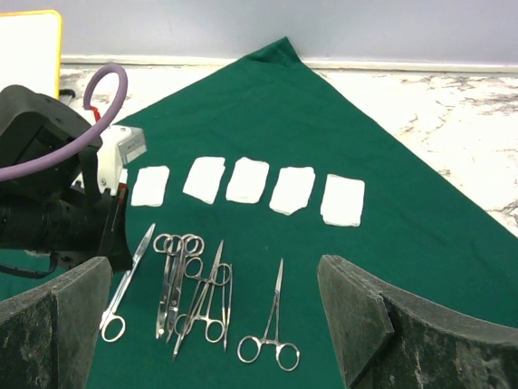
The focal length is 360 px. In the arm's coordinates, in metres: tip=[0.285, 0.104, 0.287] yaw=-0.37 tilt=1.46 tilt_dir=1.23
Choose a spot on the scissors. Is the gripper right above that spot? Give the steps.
Scissors: at (265, 340)
Spot straight below the gripper: (266, 373)
Gap right in the picture ≈ 0.002 m
Gap up in the picture ≈ 0.034 m
Picture right, in the arm's axes = (cos(yaw), sin(yaw)) = (cos(-0.37), sin(-0.37)) = (0.932, -0.362)
Picture up, in the arm's axes = (-sin(yaw), cos(yaw)) = (0.362, 0.932)
Move = gap right * picture right + gap up * picture up = 0.002 * (0.932, -0.362) + 0.034 * (0.362, 0.932) = (0.014, 0.031) m
New position = tip + move = (0.285, 0.104) + (0.014, 0.031) = (0.299, 0.135) m
Distance to move = sqrt(0.014^2 + 0.031^2) = 0.034 m
Lined up (within 0.02 m)? 0.034 >= 0.02, so no
